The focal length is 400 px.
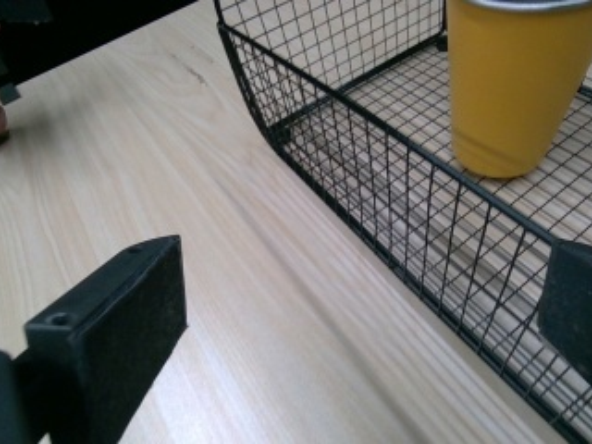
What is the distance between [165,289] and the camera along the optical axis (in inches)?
3.27

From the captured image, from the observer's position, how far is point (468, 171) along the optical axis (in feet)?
0.861

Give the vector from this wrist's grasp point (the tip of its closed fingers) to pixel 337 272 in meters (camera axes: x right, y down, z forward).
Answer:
(0.009, 0.024, 0.131)

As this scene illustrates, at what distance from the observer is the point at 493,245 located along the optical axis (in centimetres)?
22.6

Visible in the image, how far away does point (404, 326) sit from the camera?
213 millimetres

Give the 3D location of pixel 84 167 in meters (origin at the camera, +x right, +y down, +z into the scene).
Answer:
(-0.186, -0.048, 0.366)

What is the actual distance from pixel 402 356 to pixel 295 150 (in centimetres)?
17.5

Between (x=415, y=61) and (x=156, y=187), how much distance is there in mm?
249

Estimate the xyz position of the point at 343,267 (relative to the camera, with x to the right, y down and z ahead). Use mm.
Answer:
(29, 28, 244)

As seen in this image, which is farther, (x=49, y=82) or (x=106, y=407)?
(x=49, y=82)

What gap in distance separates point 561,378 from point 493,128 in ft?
0.428

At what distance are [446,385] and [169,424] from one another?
0.141 metres

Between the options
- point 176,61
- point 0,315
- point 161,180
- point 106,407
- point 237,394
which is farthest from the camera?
point 176,61

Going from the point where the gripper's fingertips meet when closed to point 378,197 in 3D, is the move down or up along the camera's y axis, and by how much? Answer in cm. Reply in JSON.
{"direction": "up", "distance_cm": 2.3}

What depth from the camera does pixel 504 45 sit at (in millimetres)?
174

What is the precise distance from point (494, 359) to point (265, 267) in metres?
0.139

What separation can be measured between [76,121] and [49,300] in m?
0.216

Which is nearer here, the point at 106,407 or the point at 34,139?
the point at 106,407

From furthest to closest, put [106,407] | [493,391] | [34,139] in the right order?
[34,139]
[493,391]
[106,407]

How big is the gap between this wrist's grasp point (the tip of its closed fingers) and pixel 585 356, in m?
0.058

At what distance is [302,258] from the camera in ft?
0.837

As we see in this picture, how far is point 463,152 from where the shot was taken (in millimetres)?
248

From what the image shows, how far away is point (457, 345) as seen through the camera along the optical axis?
20.0 cm

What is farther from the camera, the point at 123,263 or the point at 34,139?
the point at 34,139

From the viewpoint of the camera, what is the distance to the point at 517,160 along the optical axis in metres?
0.231

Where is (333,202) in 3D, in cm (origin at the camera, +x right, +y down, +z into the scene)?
(2.6, -1.3, 27.0)

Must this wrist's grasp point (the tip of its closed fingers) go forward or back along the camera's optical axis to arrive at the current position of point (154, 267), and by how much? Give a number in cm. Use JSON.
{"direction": "back", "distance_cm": 3.3}
